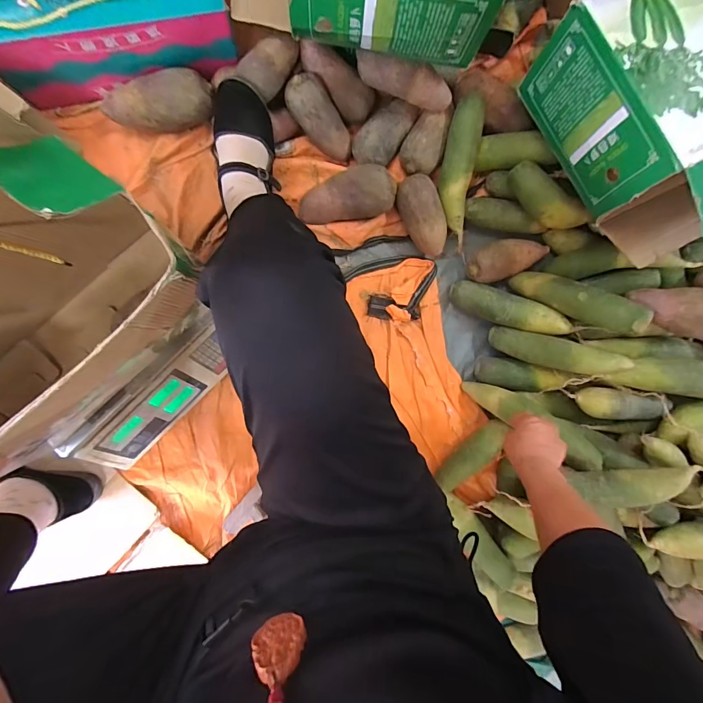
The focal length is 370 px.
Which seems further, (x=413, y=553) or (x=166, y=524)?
(x=166, y=524)

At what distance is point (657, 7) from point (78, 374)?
80.4 cm

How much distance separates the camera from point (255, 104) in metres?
0.555

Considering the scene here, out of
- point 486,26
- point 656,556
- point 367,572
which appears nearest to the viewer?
point 367,572

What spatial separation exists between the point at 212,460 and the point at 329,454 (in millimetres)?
419

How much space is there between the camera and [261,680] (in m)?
0.220

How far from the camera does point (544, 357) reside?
648 mm

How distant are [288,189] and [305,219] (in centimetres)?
7.3

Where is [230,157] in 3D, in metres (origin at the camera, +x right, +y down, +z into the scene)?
(-0.190, -0.304, 0.583)

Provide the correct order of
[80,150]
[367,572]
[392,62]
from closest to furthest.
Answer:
1. [367,572]
2. [392,62]
3. [80,150]

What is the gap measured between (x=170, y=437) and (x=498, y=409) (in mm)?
592

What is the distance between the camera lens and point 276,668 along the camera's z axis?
0.221 m

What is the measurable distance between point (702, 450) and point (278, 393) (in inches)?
27.17

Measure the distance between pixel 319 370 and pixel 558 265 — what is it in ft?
2.000

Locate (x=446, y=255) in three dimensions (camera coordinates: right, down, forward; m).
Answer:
(0.183, -0.184, 0.716)

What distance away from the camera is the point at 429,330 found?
722mm

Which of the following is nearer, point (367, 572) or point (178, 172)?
point (367, 572)

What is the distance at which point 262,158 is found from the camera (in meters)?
0.591

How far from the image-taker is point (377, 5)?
0.454 meters

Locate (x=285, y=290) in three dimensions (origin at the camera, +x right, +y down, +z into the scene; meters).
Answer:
(-0.052, -0.048, 0.292)

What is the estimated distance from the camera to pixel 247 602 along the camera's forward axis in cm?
30.1

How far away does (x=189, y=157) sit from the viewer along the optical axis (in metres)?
0.655

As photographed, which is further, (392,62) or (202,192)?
(202,192)
